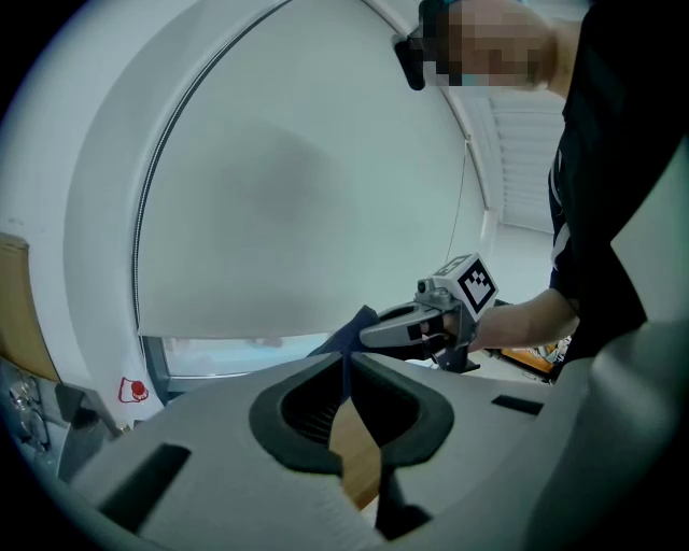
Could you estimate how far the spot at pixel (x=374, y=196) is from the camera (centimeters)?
around 57.9 cm
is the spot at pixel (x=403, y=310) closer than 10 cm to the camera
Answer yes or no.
no
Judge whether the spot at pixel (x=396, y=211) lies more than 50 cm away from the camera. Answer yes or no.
yes
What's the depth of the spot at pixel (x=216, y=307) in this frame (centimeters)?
around 35.5 cm
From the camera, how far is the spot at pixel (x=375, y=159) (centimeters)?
around 54.8 cm
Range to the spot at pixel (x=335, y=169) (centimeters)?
around 46.7 cm
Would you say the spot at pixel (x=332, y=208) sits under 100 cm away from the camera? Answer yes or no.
yes
